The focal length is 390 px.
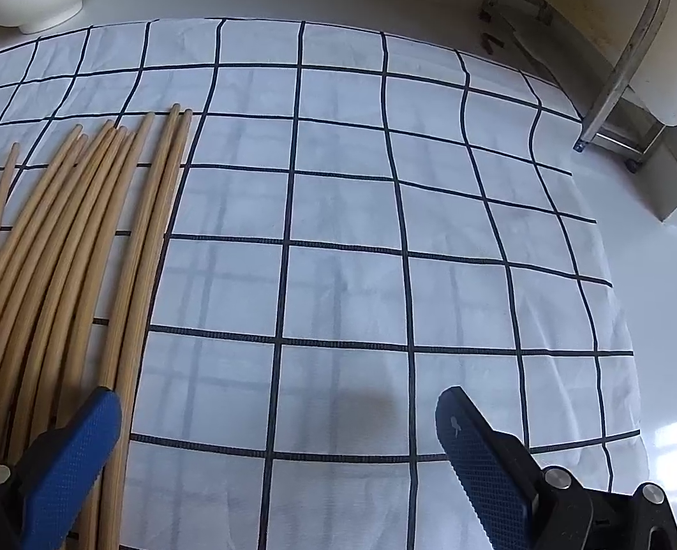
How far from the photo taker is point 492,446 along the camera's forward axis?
0.268ft

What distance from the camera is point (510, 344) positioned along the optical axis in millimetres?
145

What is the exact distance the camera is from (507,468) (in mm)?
73

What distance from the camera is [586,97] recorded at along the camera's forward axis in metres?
0.24

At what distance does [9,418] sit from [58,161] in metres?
0.12

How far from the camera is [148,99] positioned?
182 mm

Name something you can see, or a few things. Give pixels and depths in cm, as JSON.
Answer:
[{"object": "checked cloth", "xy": [373, 253], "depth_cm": 15.4}]

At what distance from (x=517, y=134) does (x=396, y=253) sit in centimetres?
12.7

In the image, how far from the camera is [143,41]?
0.18 metres

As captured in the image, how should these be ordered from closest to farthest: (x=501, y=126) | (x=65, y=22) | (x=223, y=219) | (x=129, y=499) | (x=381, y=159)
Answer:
(x=129, y=499), (x=223, y=219), (x=381, y=159), (x=501, y=126), (x=65, y=22)

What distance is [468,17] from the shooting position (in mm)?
329

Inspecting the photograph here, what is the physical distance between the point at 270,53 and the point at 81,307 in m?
0.17

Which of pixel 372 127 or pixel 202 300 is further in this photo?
pixel 372 127

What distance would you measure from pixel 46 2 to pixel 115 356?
31.3 cm

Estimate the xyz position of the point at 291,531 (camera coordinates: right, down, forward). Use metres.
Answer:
(-0.012, 0.078, 0.101)

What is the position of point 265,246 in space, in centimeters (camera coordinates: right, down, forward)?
(-2.8, -1.1, 14.8)

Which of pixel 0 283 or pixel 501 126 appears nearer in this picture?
pixel 0 283

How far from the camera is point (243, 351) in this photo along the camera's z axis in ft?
0.42
